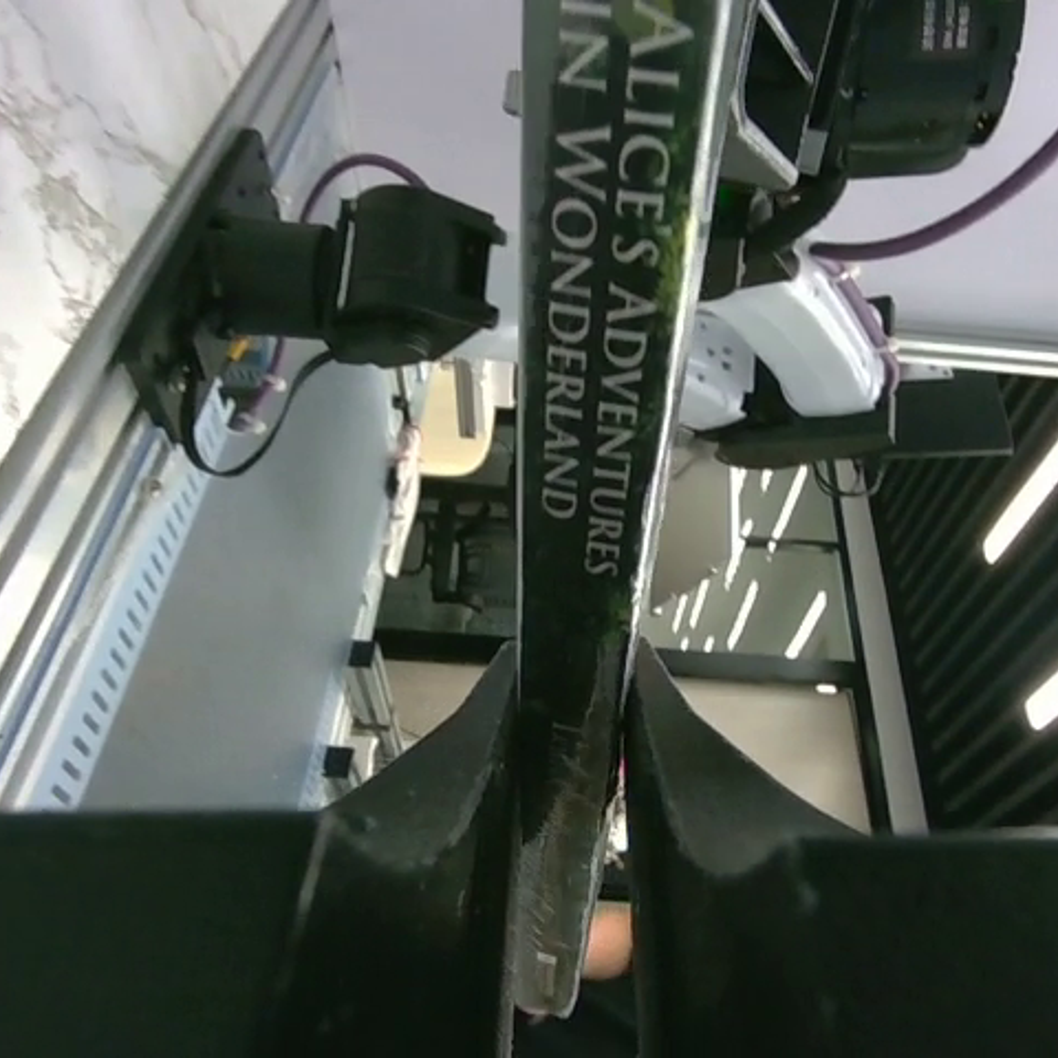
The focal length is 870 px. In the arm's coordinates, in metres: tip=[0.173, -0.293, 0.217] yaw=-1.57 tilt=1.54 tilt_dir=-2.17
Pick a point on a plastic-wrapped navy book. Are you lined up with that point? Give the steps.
Plastic-wrapped navy book: at (622, 78)
Going straight down, the gripper lands: left of the picture
Error right in the picture: about 0.045 m
Error up in the picture: about 0.090 m
Picture right, in the arm's axes = (cos(yaw), sin(yaw)) = (cos(-1.57), sin(-1.57)) = (0.001, -1.000)
Picture up, in the arm's axes = (-sin(yaw), cos(yaw)) = (1.000, 0.001)
Move = error right * picture right + error up * picture up = 0.045 * (0.001, -1.000) + 0.090 * (1.000, 0.001) = (0.090, -0.045) m
Target = tip + move = (0.173, -0.293) + (0.090, -0.045) = (0.263, -0.338) m
Length of the move = sqrt(0.090^2 + (-0.045)^2) = 0.101 m
Lined up (within 0.02 m)? 0.101 >= 0.02, so no
